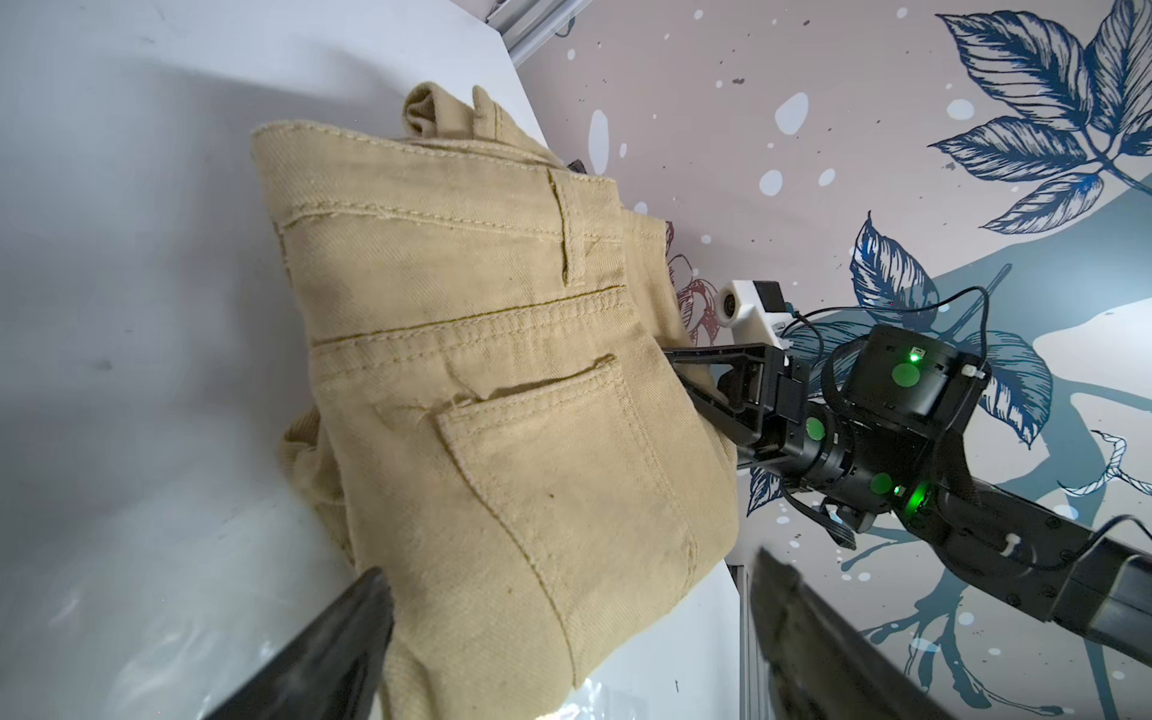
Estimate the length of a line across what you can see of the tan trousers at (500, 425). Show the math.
Actual span ≈ 18.5 cm
Endpoints: (407, 140), (584, 680)
Span in pixels = √((584 − 407)² + (680 − 140)²) = 568 px
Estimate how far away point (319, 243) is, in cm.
11.8
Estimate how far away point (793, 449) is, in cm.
24.9
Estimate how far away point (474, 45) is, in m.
0.37
